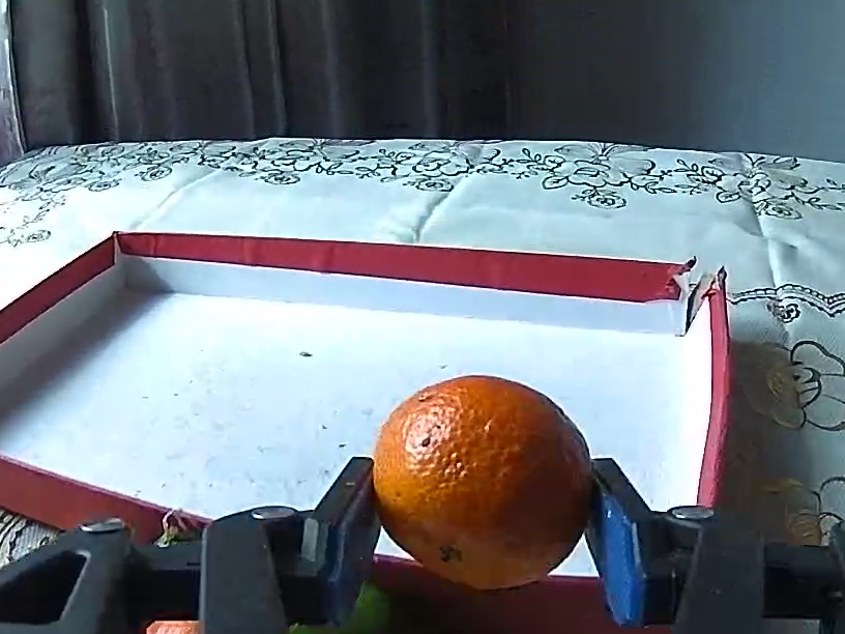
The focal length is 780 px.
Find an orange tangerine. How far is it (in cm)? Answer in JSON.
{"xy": [483, 482], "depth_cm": 10.8}
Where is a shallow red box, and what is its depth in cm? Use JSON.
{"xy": [3, 477], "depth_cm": 22.6}
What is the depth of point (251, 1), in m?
0.89
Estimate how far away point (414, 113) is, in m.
1.24
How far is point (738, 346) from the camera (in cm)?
34.0
